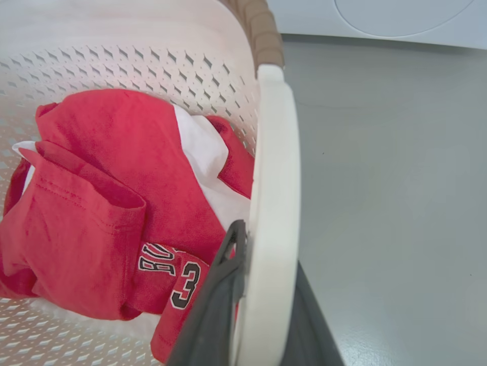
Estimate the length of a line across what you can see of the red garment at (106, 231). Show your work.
True size ≈ 15.2 cm
Opposite edges: (74, 311), (160, 99)
Size in the image = √((160 − 74)² + (311 − 99)²) = 229 px
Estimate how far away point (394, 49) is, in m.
0.22
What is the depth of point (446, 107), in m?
0.20
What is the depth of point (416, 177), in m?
0.20
